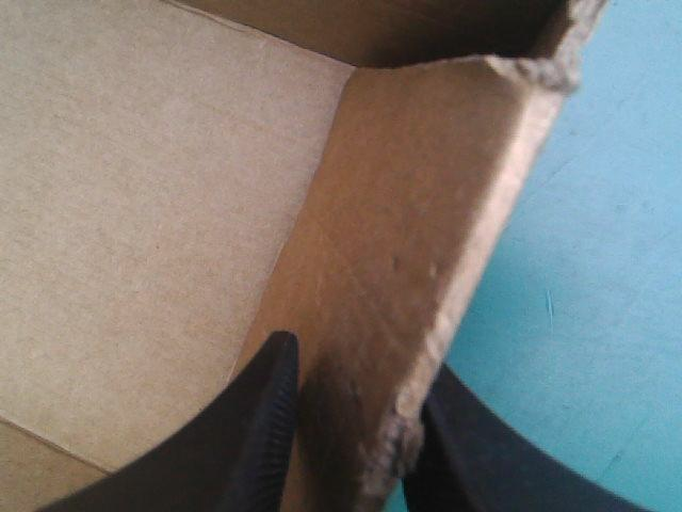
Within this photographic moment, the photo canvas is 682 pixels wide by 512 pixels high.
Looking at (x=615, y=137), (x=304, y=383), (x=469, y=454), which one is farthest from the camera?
(x=615, y=137)

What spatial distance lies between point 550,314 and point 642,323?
0.091 feet

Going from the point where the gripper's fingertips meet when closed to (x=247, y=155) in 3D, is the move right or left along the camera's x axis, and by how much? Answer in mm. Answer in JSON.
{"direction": "left", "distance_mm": 34}

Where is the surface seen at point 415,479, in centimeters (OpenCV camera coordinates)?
(1.3, 4.4, 9.4)

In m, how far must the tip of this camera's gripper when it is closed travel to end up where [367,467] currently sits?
0.039

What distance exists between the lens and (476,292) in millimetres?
178

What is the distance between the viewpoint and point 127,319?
0.657 feet

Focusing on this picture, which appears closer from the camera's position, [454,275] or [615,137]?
[454,275]

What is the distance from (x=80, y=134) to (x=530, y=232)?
16.3 cm

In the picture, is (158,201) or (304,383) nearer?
(304,383)

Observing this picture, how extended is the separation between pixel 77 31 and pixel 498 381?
19.2 centimetres

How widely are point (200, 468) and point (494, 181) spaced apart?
0.054m

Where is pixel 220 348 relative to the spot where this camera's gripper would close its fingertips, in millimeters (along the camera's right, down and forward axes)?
(-46, 11, 72)

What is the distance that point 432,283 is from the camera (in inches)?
3.07

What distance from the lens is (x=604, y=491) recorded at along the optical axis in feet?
0.212

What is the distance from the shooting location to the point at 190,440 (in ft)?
0.248

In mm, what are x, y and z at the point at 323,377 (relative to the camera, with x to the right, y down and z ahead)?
(-3, 30, 109)

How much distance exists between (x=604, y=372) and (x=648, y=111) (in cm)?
8.4

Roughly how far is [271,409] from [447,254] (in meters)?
0.039

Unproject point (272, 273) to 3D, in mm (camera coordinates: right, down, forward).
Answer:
(-24, 15, 186)

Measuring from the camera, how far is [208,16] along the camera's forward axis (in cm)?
18.1

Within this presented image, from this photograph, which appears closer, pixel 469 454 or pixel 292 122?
pixel 469 454

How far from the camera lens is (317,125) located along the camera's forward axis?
0.585 feet

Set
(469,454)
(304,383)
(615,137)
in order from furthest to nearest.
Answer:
(615,137) > (304,383) > (469,454)

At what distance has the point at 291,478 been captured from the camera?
0.372 ft

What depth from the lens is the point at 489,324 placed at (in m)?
0.179

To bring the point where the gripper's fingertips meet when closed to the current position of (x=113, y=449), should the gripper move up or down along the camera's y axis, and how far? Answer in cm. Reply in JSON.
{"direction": "down", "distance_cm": 5.3}
